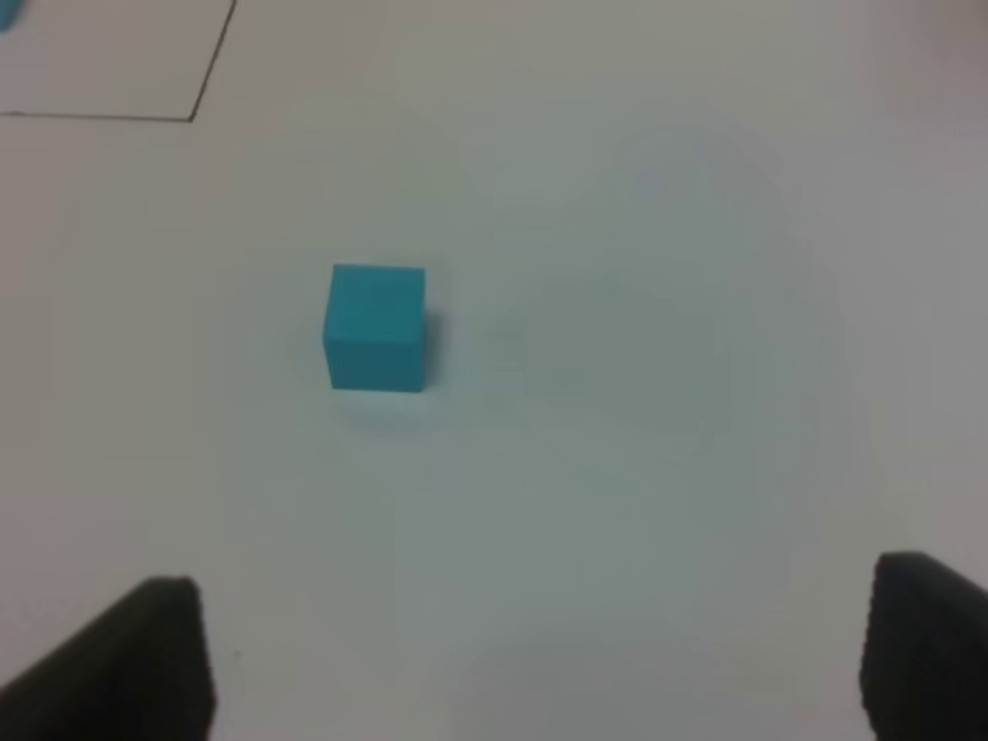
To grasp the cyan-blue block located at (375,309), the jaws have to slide left.
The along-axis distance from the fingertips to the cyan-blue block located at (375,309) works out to 0.28 m.
